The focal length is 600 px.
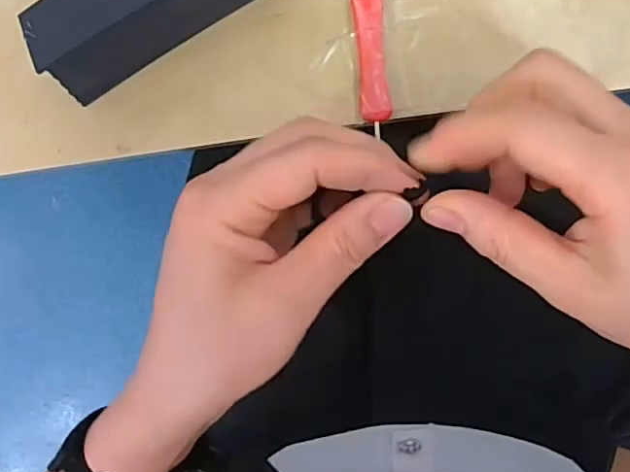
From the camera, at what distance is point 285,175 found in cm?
20.4

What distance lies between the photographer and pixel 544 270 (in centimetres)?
19.5

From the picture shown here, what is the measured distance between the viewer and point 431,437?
0.377 m

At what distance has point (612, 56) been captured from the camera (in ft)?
0.903

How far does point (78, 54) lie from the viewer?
0.248m

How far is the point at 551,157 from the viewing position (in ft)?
0.576
